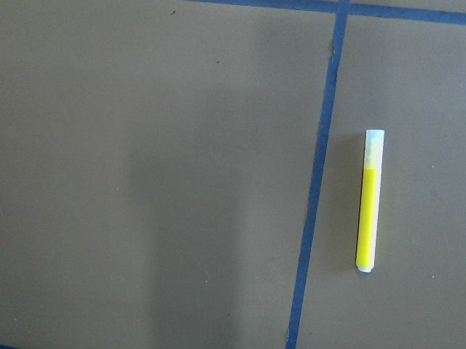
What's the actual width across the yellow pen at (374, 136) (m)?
0.016 m
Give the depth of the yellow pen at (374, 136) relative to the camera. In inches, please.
12.0 in
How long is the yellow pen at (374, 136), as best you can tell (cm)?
13.3 cm
